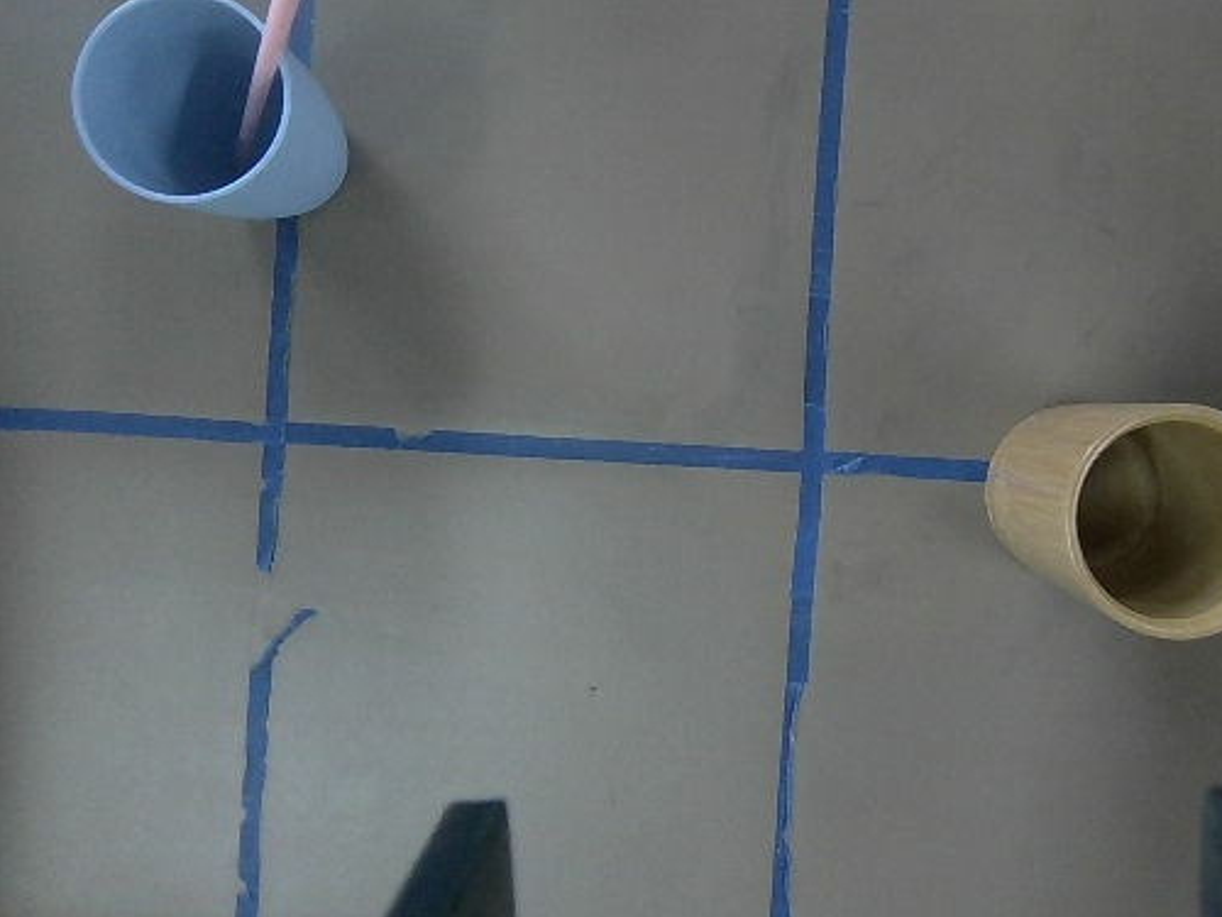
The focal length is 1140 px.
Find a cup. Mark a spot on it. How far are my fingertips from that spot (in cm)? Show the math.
Where the fingertips would meet: pixel (848, 818), depth ≈ 16.0 cm
Cup: pixel (1154, 507), depth ≈ 50.5 cm
Ahead = object depth − fingertip depth = 50.5 − 16.0 = 34.5 cm
Right of the fingertips ≈ 16.1 cm
Down from the fingertips ≈ -1.4 cm
Distance = √(ahead² + right² + down²) = √(34.5² + 16.1² + (-1.4)²) = 38.1 cm
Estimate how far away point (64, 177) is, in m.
0.517
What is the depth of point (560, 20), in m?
0.519
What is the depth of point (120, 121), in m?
0.437
